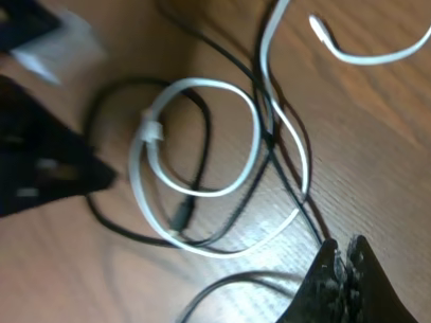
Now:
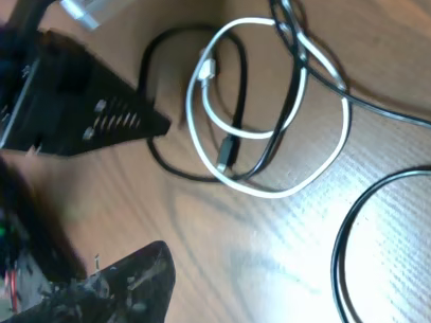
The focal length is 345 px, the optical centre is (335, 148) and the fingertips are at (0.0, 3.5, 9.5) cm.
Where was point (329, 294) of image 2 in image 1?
out of view
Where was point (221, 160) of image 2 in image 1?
[175, 222]
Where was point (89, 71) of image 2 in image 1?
[43, 131]
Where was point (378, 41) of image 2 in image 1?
[343, 122]
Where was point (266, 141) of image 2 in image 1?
[225, 205]
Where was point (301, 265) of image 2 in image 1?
out of view
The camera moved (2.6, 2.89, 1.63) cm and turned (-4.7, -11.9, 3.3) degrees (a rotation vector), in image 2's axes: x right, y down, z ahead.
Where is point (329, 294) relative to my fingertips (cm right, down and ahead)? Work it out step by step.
Same point in image 1: out of view, so can't triangulate
Depth ~ 23.9 cm
Right of the camera = (x - centre x) * depth / focal length = (329 - 335) * 23.9 / 345 = -0.4 cm
Down from the camera = (y - centre y) * depth / focal length = (294 - 148) * 23.9 / 345 = 10.1 cm
From the fingertips = (right, down, depth) - fingertips = (-0.4, 10.1, 23.9) - (0.0, 3.5, 9.5) = (-0.4, 6.6, 14.4) cm
Is that point where the fingertips would close? no
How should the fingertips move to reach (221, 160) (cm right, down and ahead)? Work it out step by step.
Same point in image 1: (175, 222)
Lens distortion: small
Without the rotation = (175, 222) rotated by (4.7, 11.9, -3.3) degrees = (260, 195)
Shift in x = 260 - 221 = 39 px
Pixels from centre = 260 - 335 = -75 px
Depth = (focal length * move right - pixels from centre * move ahead) / shift = (345 * 2.6 - (-75) * 1.63) / 39 = (897 - (-122.25)) / 39 = 1019.25 / 39 = 26.1 cm
Right of the camera = (x - centre x) * depth / focal length = (221 - 335) * 26.1 / 345 = -8.6 cm
Down from the camera = (y - centre y) * depth / focal length = (160 - 148) * 26.1 / 345 = 0.9 cm
From the fingertips = (right, down, depth) - fingertips = (-8.6, 0.9, 26.1) - (0.0, 3.5, 9.5) = (-8.6, -2.6, 16.6) cm
Is that point where the fingertips would close? no
